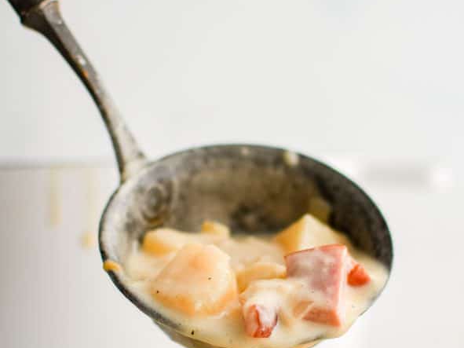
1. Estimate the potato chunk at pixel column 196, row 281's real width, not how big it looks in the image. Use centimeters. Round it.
2 cm
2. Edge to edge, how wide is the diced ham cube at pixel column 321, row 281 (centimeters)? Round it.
2 cm
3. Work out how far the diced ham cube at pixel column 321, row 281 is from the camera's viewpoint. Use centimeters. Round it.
47 cm
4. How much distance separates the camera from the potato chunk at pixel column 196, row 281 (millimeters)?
463 mm
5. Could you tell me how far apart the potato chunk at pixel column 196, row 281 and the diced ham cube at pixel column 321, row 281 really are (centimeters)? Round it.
4 cm
